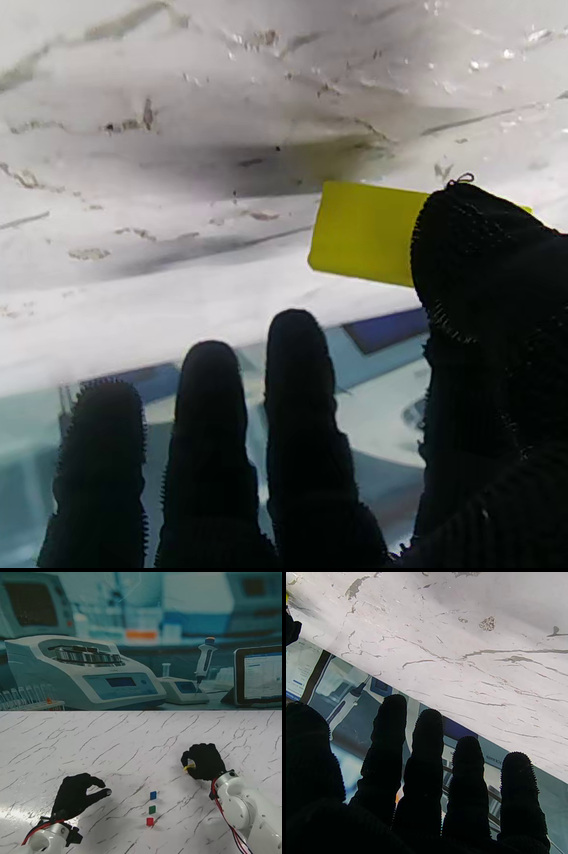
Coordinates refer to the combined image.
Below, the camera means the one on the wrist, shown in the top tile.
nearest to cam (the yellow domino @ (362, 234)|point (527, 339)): point (527, 339)
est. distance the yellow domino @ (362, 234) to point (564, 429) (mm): 63
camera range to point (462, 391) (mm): 112
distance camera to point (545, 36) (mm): 79
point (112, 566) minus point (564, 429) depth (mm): 66
